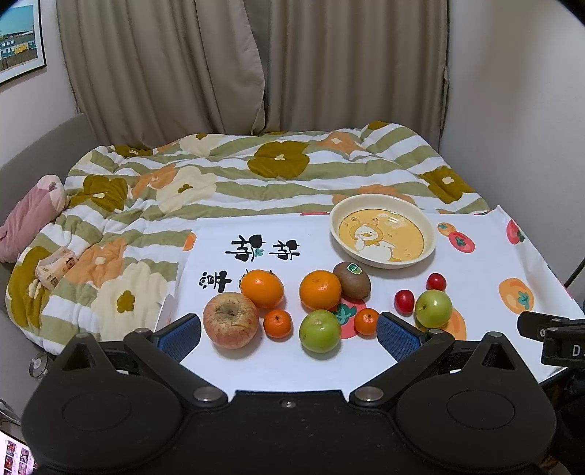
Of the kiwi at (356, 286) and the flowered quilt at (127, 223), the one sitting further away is the flowered quilt.
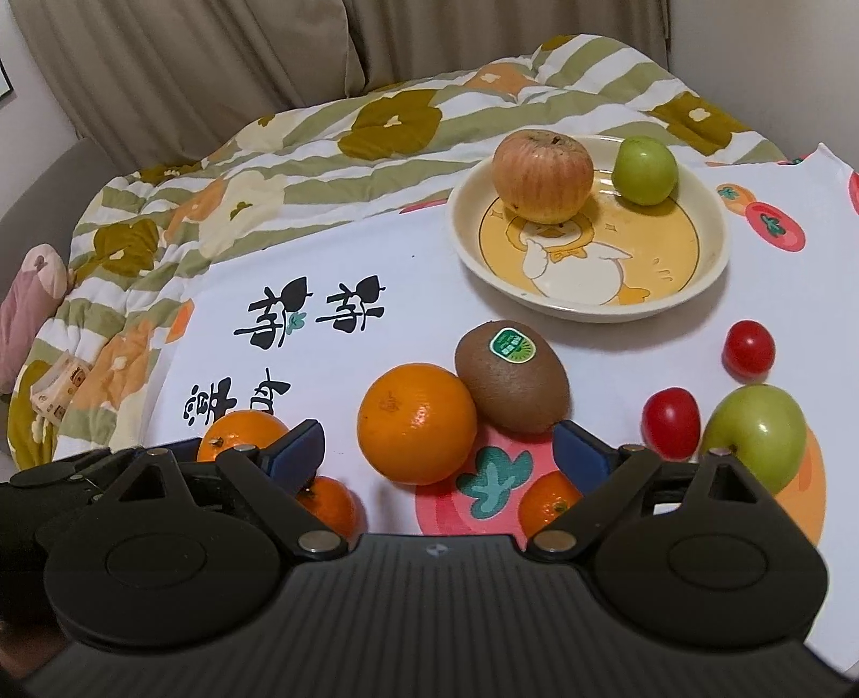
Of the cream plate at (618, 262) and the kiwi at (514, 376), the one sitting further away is the cream plate.
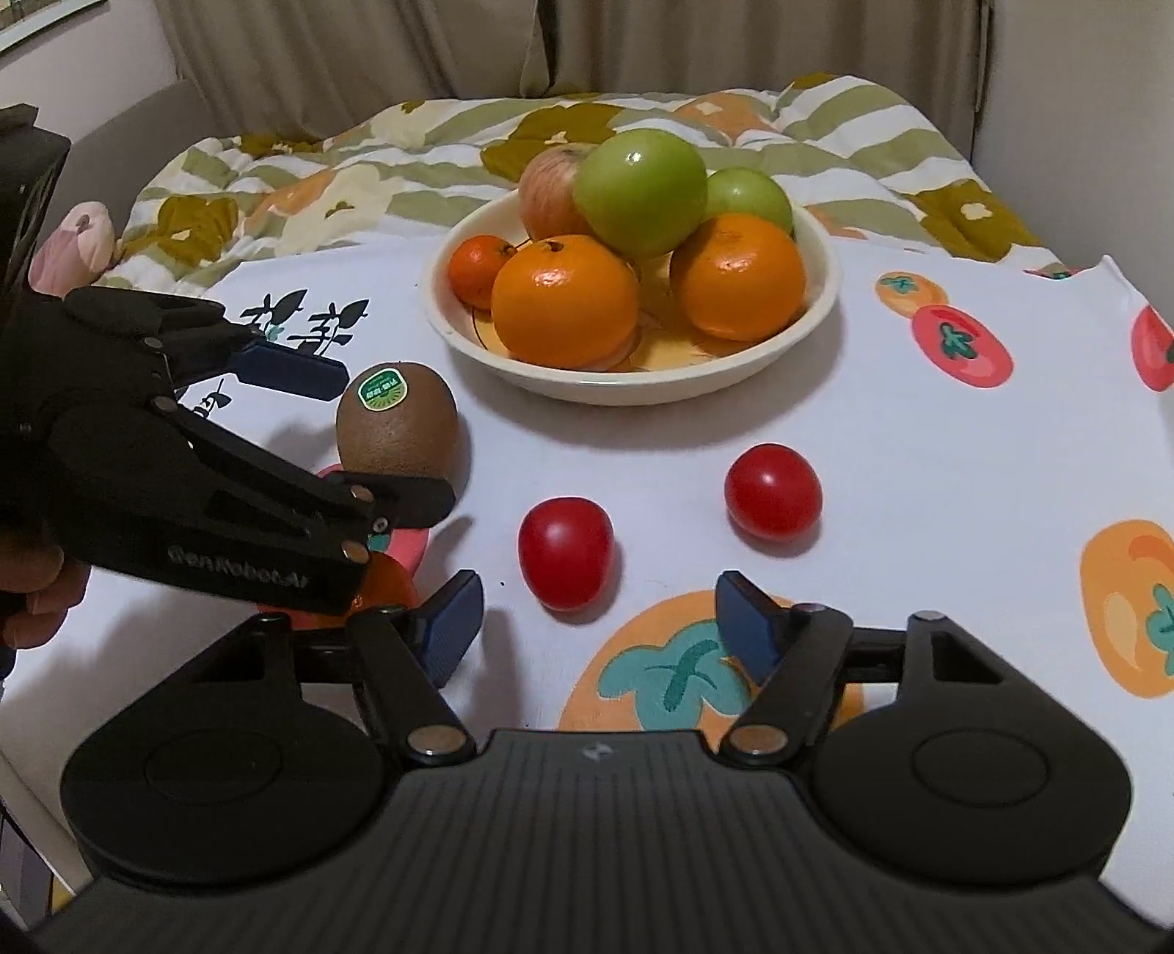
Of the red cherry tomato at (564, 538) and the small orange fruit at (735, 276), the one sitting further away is the small orange fruit.
